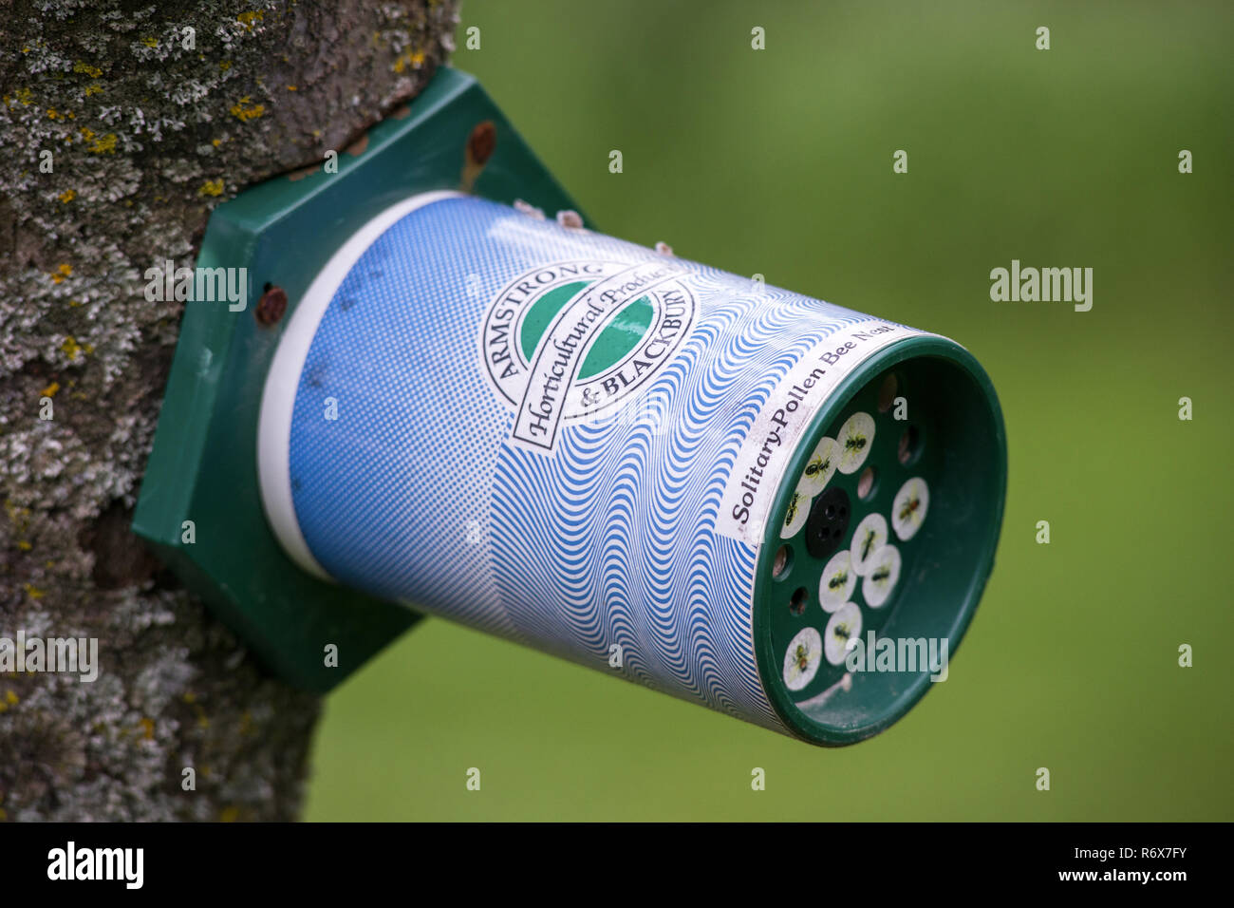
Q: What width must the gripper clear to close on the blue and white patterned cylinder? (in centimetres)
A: 9.7
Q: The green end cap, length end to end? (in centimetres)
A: 10.3
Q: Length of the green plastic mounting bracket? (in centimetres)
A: 14.9
